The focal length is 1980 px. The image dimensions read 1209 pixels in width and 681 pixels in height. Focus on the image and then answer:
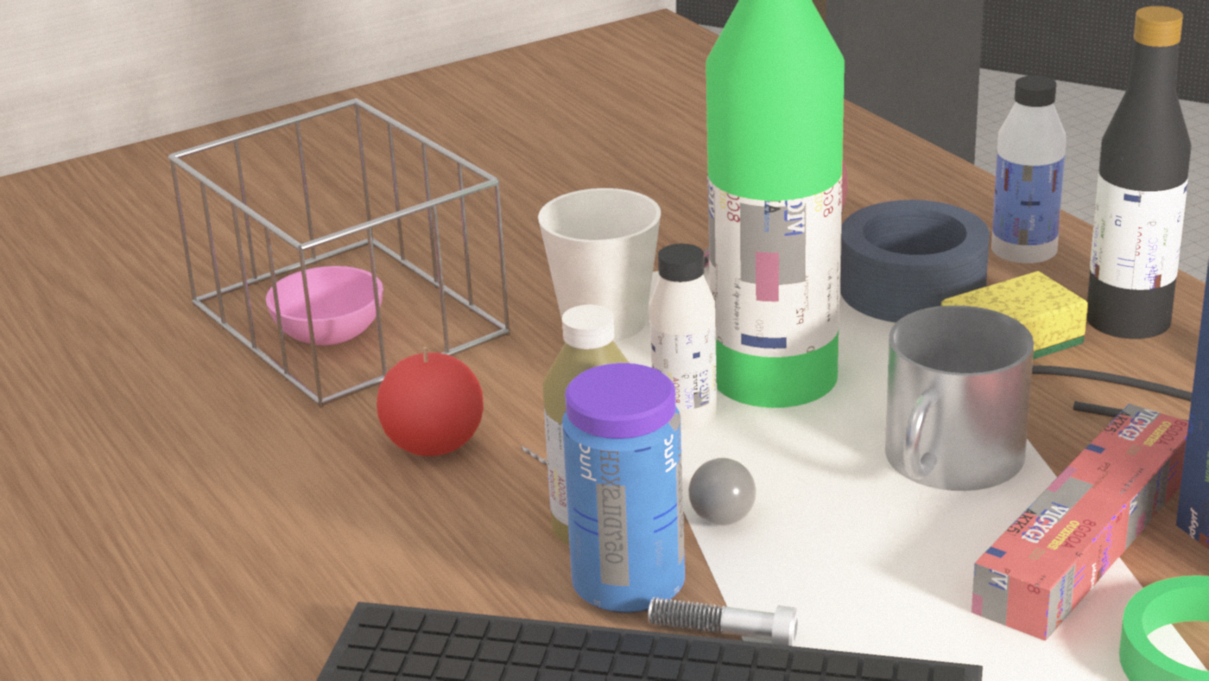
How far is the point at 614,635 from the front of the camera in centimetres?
110.5

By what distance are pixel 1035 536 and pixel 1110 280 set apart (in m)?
0.314

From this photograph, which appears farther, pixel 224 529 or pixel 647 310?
pixel 647 310

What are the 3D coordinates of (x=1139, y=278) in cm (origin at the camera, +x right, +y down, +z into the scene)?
(37.3, -4.3, 137.8)

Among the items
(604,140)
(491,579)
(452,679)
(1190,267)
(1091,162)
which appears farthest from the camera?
(1091,162)

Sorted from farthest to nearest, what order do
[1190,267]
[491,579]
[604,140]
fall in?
[1190,267]
[604,140]
[491,579]

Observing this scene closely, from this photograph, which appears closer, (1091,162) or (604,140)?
(604,140)

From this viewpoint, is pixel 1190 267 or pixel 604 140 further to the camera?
pixel 1190 267

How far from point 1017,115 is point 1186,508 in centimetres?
38.9

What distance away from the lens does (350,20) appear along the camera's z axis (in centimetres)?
184.6

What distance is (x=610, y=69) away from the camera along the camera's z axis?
1888 mm

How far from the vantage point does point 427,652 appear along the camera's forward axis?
1099mm

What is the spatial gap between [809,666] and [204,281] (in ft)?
2.187

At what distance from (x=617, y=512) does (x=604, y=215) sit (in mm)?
394

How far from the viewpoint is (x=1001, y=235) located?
1510 mm

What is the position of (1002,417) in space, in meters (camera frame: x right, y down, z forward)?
(0.246, 0.048, 1.224)

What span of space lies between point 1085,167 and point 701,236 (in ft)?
6.586

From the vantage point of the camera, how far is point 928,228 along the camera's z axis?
1494 millimetres

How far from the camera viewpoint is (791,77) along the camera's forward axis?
4.025 ft

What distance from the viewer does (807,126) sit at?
124.3 centimetres

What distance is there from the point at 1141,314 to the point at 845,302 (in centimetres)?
21.2

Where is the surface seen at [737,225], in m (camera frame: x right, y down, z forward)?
(0.086, -0.075, 1.283)

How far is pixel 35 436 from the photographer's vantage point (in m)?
1.348
